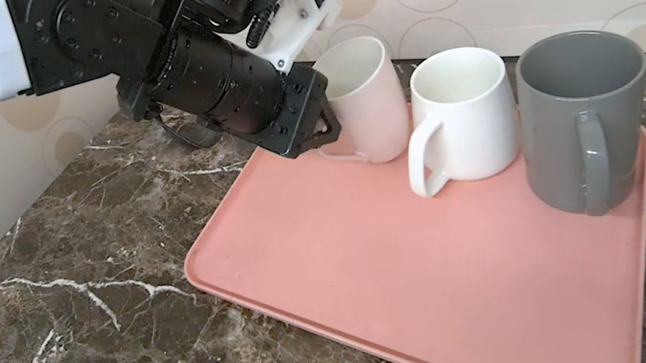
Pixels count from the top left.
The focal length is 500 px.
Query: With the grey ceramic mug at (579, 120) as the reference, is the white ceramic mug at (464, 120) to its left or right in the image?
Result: Left.
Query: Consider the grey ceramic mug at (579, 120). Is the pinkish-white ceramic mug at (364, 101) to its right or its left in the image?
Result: Left.
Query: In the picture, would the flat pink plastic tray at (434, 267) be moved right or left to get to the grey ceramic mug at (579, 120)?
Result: Right.
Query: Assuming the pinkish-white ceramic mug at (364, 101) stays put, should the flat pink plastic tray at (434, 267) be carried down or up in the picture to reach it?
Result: Up.
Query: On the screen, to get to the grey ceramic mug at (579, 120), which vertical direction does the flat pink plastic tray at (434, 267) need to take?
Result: Up.
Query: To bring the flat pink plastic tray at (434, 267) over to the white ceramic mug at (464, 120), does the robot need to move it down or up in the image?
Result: Up.
